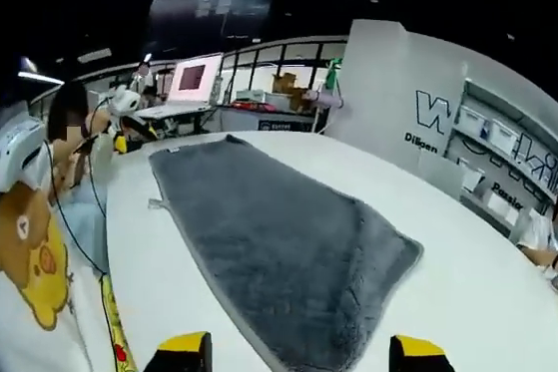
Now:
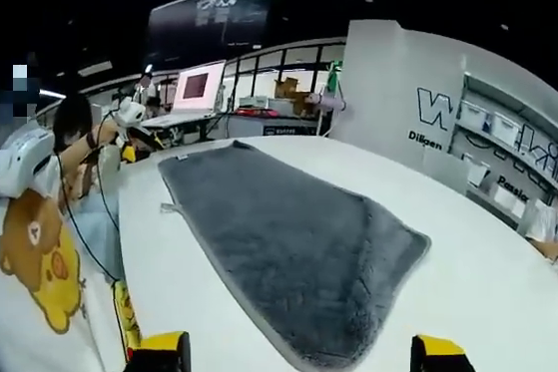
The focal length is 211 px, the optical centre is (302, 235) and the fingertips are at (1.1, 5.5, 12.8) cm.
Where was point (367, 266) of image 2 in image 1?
[358, 276]
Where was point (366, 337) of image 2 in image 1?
[354, 350]
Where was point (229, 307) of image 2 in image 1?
[214, 313]
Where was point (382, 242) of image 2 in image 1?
[374, 250]
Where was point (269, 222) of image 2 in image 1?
[257, 225]
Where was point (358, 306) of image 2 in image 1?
[347, 318]
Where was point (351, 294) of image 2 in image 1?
[340, 305]
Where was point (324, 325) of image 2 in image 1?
[311, 336]
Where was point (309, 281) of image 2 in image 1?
[297, 289]
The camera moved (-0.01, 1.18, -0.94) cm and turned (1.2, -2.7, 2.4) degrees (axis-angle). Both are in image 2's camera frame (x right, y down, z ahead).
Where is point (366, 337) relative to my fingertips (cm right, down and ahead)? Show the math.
Match in image 1: (354, 350)
Lens distortion: too large to triangulate
Depth ≈ 17.4 cm
Right of the camera ≈ 6.0 cm
Down from the camera ≈ 9.5 cm
Offset = (right, down, depth) − fingertips = (6.0, 9.5, 17.4) − (1.1, 5.5, 12.8) = (4.9, 4.0, 4.6) cm
Between the fingers? no
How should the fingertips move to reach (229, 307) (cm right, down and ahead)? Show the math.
Match in image 1: (214, 313)
Lens distortion: too large to triangulate
Depth ≈ 19.5 cm
Right of the camera ≈ -7.4 cm
Down from the camera ≈ 7.3 cm
Offset = (right, down, depth) − fingertips = (-7.4, 7.3, 19.5) − (1.1, 5.5, 12.8) = (-8.5, 1.8, 6.7) cm
Between the fingers? no
